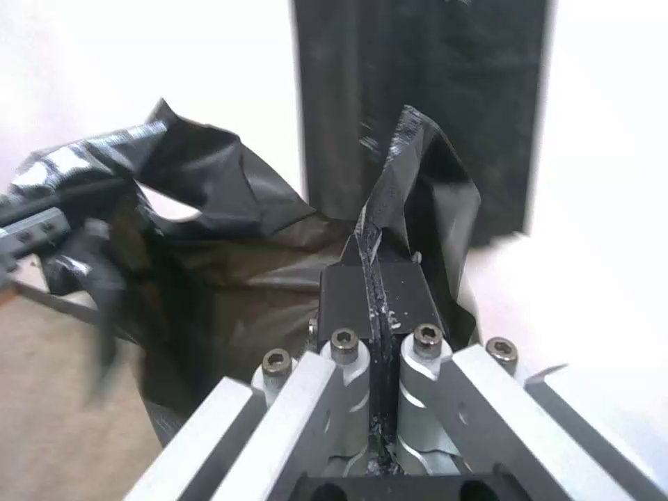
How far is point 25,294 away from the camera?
2.837 feet
